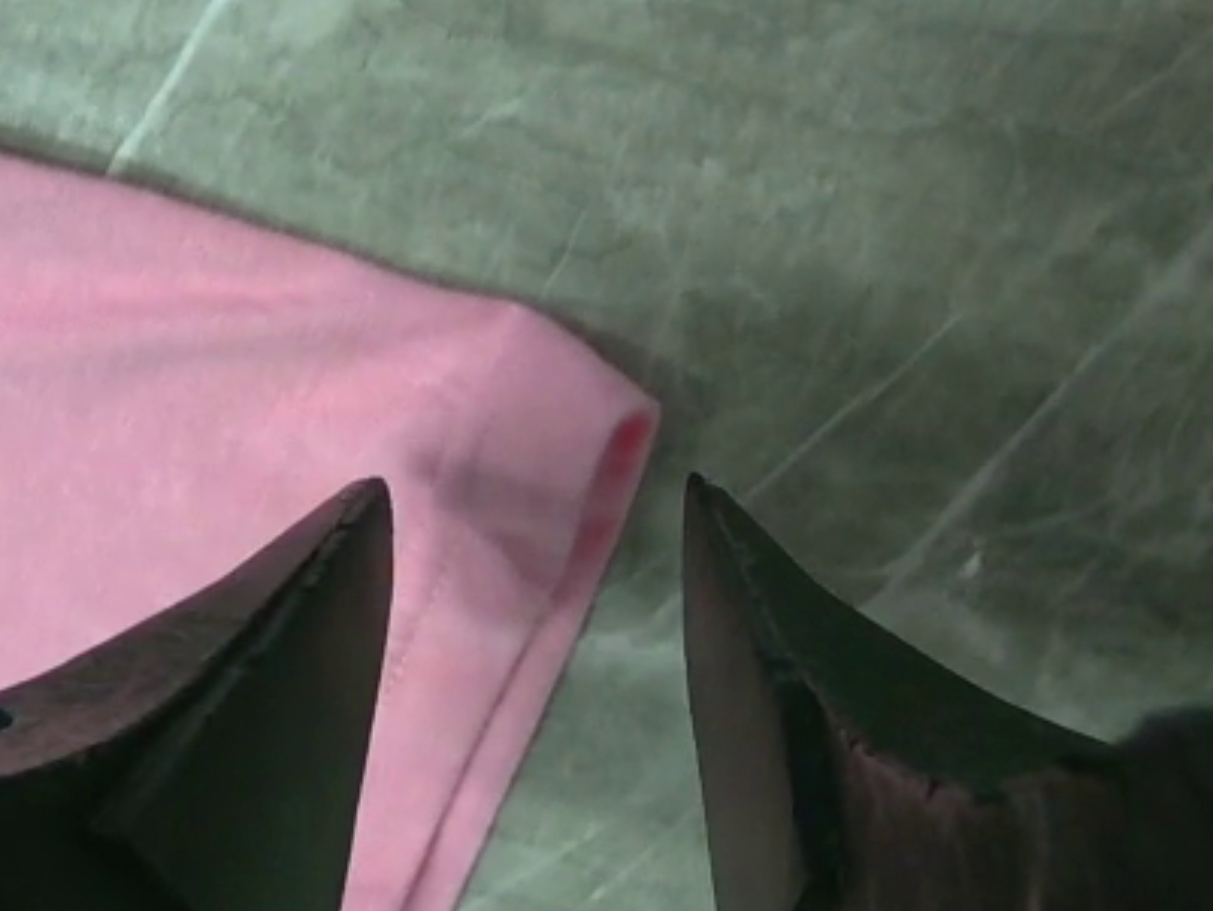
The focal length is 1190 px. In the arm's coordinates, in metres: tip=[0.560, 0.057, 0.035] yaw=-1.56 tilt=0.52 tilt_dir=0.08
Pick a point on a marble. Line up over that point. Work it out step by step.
Marble: pixel (945, 95)
Where the gripper would land: (541, 457)
Gap right in the picture ≈ 0.050 m
Gap up in the picture ≈ 0.049 m
Picture right, in the arm's axes = (cos(yaw), sin(yaw)) = (cos(-1.56), sin(-1.56)) = (0.011, -1.000)
Picture up, in the arm's axes = (-sin(yaw), cos(yaw)) = (1.000, 0.011)
Move = gap right × picture right + gap up × picture up = 0.050 × (0.011, -1.000) + 0.049 × (1.000, 0.011) = (0.050, -0.049) m
Target = tip + move = (0.560, 0.057) + (0.050, -0.049) = (0.610, 0.008) m
Length of the move = √(0.050² + (-0.049)²) = 0.070 m
Already lined up (within 0.02 m)? 0.070 ≥ 0.02, so no
